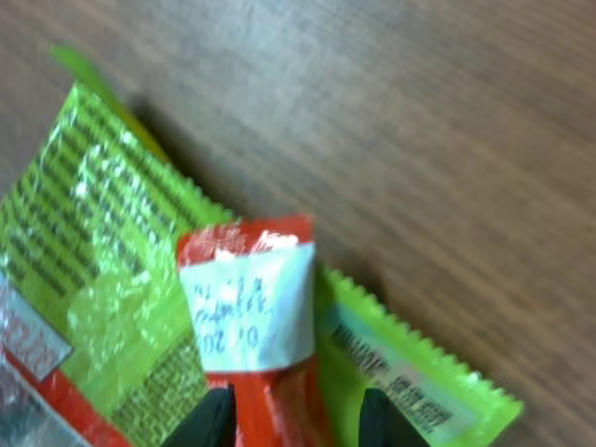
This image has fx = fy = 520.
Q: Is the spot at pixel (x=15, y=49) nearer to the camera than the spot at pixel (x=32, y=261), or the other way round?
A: spot at pixel (x=32, y=261)
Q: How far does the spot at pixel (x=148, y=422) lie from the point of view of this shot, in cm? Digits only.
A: 13.6
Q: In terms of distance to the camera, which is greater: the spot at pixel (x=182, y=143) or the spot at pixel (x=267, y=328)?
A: spot at pixel (x=182, y=143)
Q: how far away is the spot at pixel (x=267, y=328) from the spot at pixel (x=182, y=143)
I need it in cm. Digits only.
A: 7.0
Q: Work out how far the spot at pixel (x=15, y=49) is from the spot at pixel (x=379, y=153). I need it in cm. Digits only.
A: 13.2
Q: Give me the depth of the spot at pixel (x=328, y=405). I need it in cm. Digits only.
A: 12.1
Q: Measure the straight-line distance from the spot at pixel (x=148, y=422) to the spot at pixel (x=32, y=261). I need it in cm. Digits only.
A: 5.4
